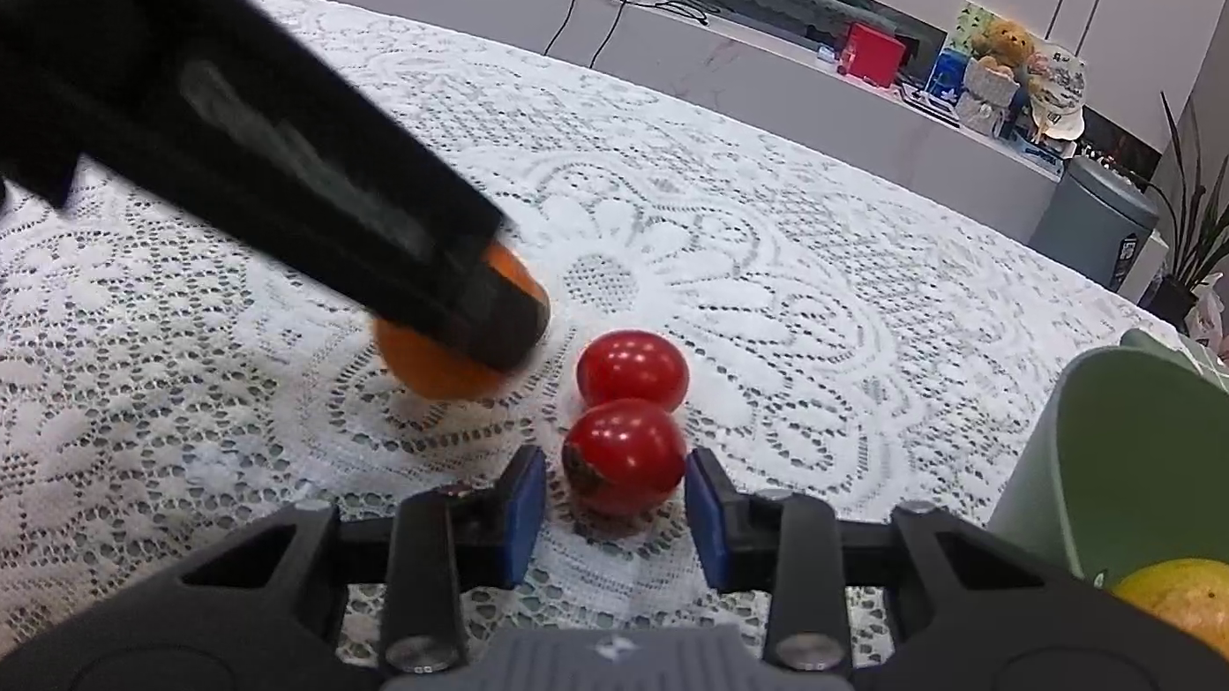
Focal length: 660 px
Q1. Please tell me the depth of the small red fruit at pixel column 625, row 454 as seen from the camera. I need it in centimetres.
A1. 14.3 cm

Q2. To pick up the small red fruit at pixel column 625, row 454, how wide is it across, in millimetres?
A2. 28 mm

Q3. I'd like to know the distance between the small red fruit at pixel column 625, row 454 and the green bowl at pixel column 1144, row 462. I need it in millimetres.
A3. 162 mm

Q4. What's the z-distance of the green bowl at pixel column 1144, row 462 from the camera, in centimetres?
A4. 15.2 cm

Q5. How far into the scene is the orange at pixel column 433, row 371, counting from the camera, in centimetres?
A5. 14.5 cm

